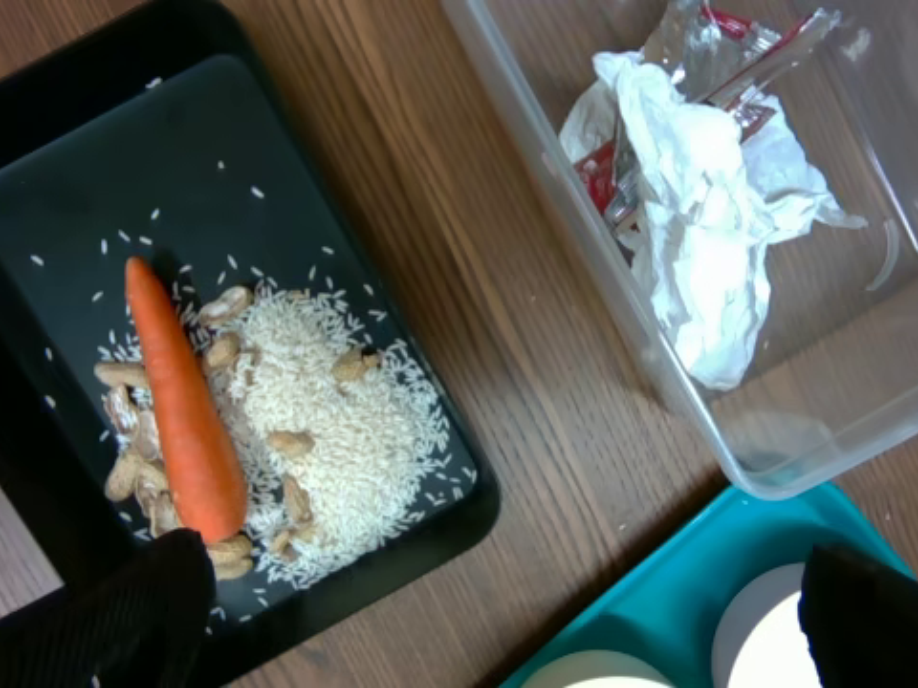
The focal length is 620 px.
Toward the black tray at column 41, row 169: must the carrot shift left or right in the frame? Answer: Left.
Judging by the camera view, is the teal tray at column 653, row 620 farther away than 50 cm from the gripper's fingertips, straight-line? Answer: No.
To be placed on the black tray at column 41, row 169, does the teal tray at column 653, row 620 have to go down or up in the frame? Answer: Up.
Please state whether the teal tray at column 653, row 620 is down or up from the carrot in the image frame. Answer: Down.
